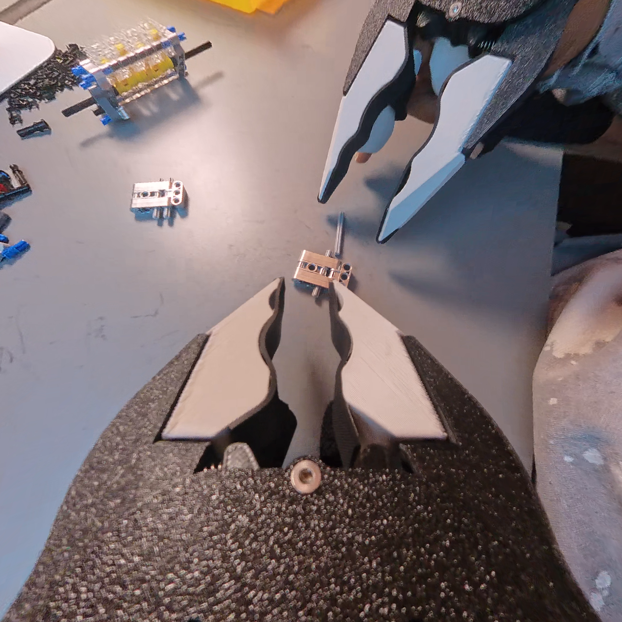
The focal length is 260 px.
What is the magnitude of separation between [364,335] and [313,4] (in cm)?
44.5

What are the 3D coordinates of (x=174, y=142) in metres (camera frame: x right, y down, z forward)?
(-0.122, -0.150, 0.233)

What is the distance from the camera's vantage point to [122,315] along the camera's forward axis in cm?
17.6

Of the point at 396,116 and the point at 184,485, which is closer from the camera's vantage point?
the point at 184,485

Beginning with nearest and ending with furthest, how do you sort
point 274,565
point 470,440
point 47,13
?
point 274,565, point 470,440, point 47,13

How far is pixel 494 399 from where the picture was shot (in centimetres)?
16.5

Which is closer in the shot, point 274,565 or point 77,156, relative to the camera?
point 274,565

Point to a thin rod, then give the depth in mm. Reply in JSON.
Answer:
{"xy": [339, 233], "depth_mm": 201}

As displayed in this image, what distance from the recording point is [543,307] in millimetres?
189

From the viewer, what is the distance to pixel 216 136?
23.8 cm

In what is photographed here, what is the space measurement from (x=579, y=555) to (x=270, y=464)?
15.1cm

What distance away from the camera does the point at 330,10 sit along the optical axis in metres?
0.317

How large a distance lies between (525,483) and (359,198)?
0.210 meters

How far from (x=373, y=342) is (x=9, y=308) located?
23.7cm

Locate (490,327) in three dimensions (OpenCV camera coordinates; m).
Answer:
(0.125, 0.011, 0.182)

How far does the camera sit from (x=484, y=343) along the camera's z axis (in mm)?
178

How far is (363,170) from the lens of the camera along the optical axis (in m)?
0.230

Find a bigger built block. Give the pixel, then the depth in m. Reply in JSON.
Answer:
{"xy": [132, 72], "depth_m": 0.224}

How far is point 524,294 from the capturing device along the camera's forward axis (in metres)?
0.192

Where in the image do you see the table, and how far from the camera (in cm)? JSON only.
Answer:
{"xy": [235, 134], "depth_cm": 23.9}
